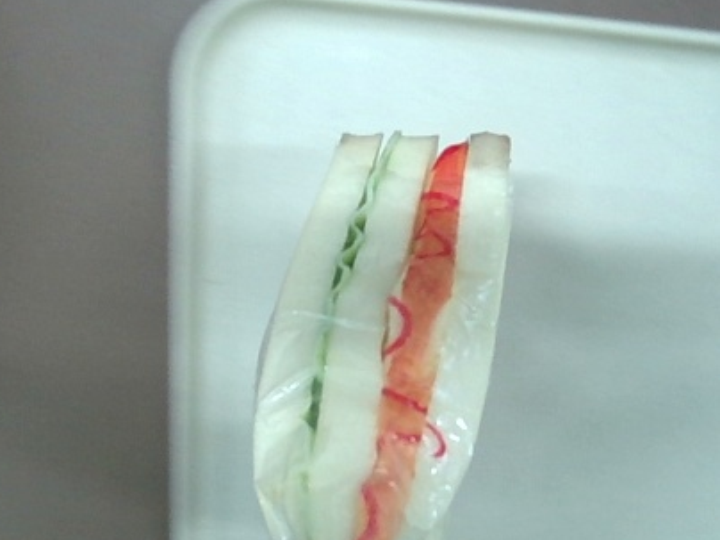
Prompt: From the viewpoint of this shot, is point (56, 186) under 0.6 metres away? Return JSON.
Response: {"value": true}

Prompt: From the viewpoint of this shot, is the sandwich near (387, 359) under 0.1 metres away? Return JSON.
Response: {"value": false}

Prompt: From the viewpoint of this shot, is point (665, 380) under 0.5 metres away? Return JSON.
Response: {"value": true}

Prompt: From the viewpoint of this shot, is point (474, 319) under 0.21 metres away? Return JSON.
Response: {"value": true}

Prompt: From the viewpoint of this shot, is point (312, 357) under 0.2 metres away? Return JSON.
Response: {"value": true}

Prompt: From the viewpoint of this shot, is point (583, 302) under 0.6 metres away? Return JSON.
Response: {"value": true}

